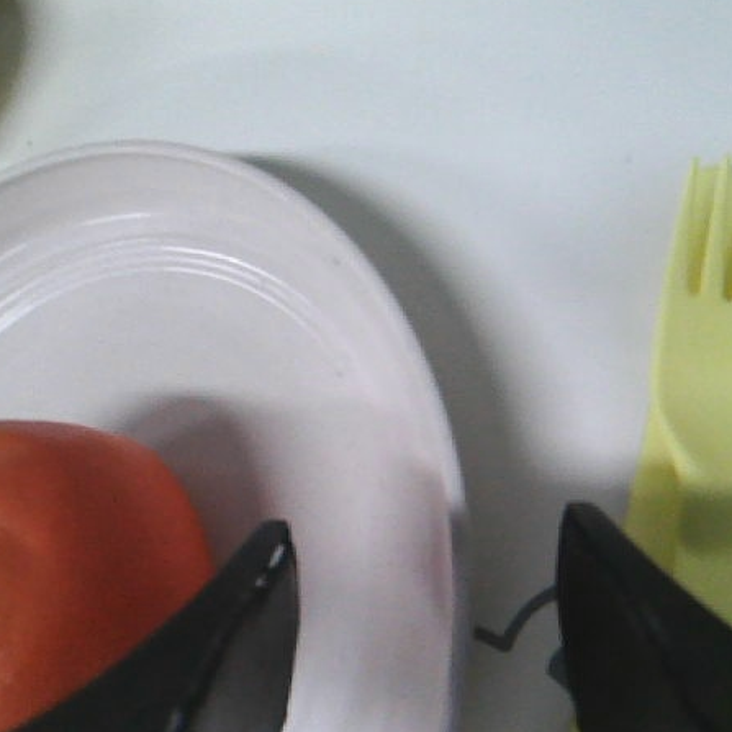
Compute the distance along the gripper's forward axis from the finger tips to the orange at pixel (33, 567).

Looks like 1.0 cm.

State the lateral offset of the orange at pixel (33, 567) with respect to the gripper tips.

It comes to 6.3 cm to the left.

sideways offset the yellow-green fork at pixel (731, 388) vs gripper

Best guess: 4.9 cm to the right.

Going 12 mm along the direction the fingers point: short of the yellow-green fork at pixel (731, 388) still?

yep

